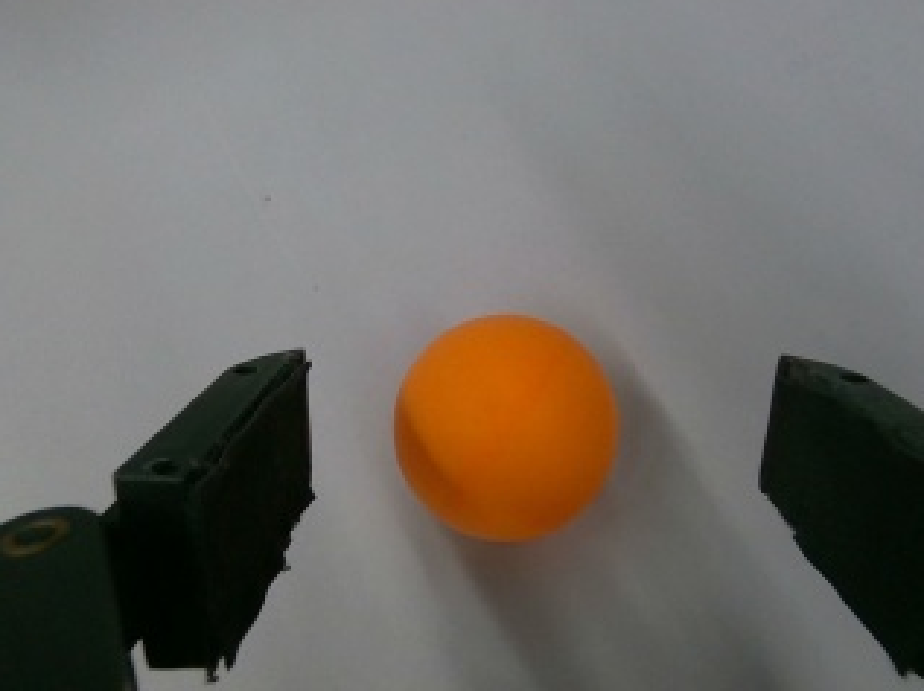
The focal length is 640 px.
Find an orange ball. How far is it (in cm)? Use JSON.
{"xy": [508, 406], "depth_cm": 9.9}
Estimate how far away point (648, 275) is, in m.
0.145
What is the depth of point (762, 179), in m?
0.150
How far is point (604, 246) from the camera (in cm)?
14.9
